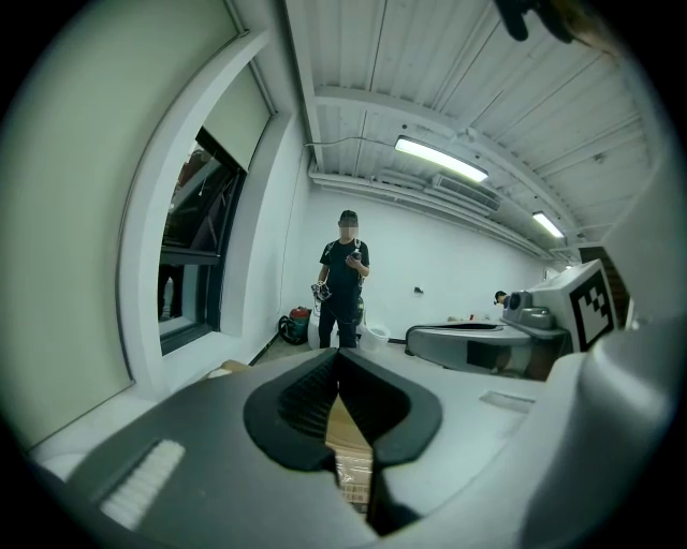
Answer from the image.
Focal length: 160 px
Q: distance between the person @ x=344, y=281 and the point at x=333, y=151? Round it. Roughly 202 centimeters in a straight line.
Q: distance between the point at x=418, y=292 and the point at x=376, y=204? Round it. Roughly 175 centimeters in a straight line.
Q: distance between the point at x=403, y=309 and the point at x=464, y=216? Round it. Roughly 202 centimeters in a straight line.
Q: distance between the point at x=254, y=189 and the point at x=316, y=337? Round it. Roughly 183 centimeters in a straight line.
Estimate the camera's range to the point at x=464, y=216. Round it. It's roughly 239 centimeters from the lens.
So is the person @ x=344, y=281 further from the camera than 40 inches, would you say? Yes.
